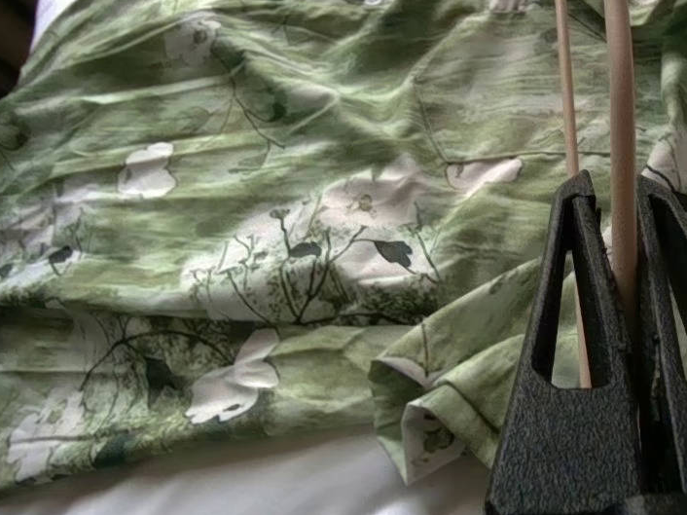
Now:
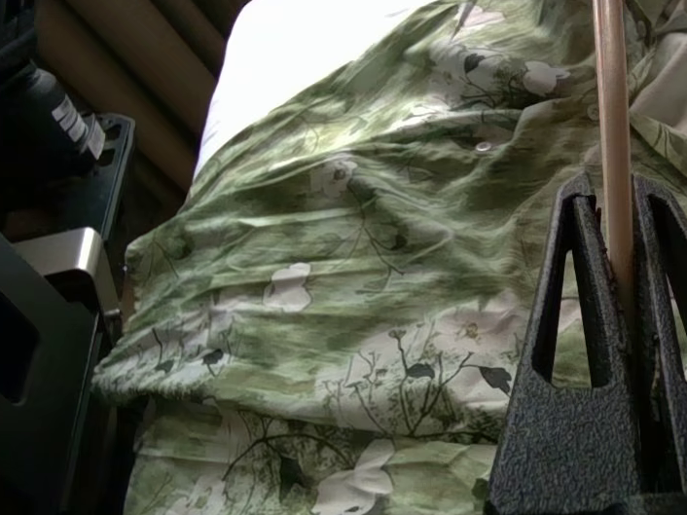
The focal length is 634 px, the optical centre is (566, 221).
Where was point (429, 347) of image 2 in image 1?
[315, 223]
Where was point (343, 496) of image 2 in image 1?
[221, 395]
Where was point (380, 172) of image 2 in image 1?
[251, 33]
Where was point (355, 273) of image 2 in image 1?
[227, 149]
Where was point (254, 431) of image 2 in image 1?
[111, 333]
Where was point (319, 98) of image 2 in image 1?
out of view
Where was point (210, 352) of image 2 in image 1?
[57, 251]
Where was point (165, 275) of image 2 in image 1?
out of view
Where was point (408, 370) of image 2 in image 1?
[291, 251]
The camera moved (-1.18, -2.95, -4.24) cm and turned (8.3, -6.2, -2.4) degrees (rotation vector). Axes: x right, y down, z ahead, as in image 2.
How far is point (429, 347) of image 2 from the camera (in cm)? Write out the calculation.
Match in image 1: (315, 223)
Lens distortion: small
Without the rotation = (315, 223) rotated by (-8.3, 6.2, 2.4) degrees = (388, 305)
Shift in y = 305 − 347 = -42 px
Pixels from centre = 305 − 221 = 84 px
Depth = (focal length × move down − pixels from centre × move ahead) / shift = (634 × (-2.95) − 84 × (-4.24)) / (-42) = (-1870.3 − (-356.16)) / (-42) = -1514.14 / (-42) = 36.1 cm
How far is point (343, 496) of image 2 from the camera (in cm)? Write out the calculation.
Match in image 1: (221, 395)
Lens distortion: small
Without the rotation = (221, 395) rotated by (-8.3, 6.2, 2.4) degrees = (282, 473)
Shift in x = 282 − 343 = -61 px
Pixels from centre = 282 − 566 = -284 px
Depth = (focal length × move right − pixels from centre × move ahead) / shift = (634 × (-1.18) − (-284) × (-4.24)) / (-61) = (-748.12 − 1204.16) / (-61) = -1952.28 / (-61) = 32.0 cm
